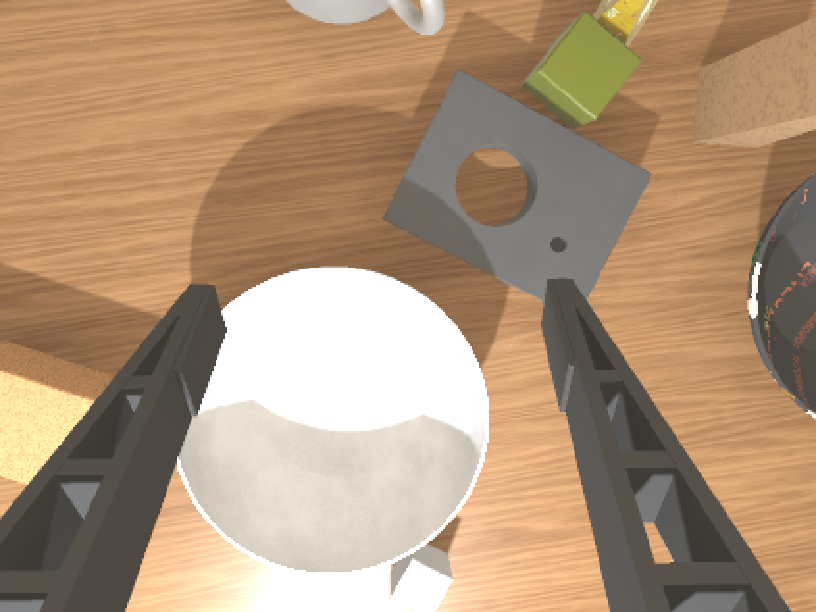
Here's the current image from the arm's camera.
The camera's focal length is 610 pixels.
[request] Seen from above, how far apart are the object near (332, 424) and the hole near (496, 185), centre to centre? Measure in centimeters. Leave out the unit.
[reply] 15.0
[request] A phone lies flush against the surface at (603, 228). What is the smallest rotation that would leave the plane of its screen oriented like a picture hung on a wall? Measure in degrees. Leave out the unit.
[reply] 90
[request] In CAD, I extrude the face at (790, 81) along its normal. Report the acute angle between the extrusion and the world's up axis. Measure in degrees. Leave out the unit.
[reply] 90
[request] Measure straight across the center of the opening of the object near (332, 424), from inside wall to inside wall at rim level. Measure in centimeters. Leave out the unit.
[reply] 15.6
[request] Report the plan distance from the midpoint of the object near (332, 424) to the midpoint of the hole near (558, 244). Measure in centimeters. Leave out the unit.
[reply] 15.2
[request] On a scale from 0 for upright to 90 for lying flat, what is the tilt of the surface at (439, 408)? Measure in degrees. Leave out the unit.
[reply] 46
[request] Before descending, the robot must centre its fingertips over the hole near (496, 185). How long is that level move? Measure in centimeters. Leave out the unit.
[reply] 7.2
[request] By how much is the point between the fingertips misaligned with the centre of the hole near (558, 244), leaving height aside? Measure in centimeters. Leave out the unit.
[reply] 9.8
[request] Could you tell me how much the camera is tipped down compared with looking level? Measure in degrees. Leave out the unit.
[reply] 81
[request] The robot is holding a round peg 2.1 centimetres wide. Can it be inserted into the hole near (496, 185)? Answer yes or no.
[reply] yes
